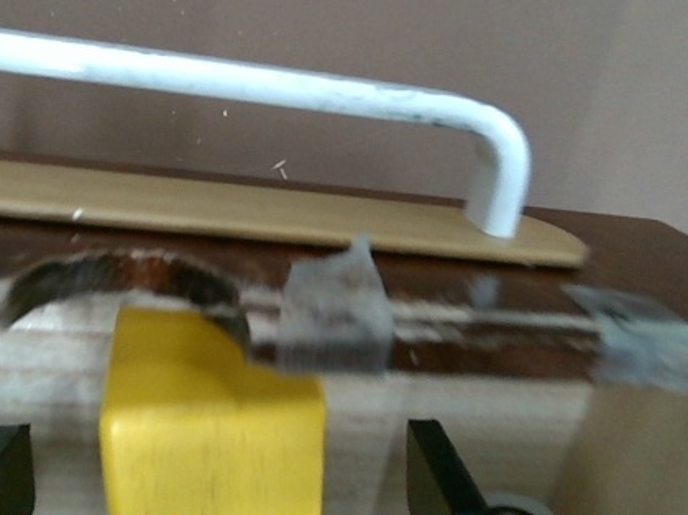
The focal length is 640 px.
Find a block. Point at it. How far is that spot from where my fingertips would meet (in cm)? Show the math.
Where the fingertips would meet: pixel (221, 433), depth: about 16.4 cm
Block: pixel (212, 466), depth: about 13.4 cm
Forward = object depth - fingertip depth = 13.4 - 16.4 = -3.0 cm
Right of the fingertips: about 0.0 cm
Down from the fingertips: about -0.4 cm
Total distance = sqrt(forward^2 + right^2 + down^2) = sqrt((-3.0)^2 + 0.0^2 + (-0.4)^2) = 3.0 cm
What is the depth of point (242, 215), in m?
0.126
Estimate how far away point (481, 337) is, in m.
0.106
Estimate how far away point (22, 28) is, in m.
0.256
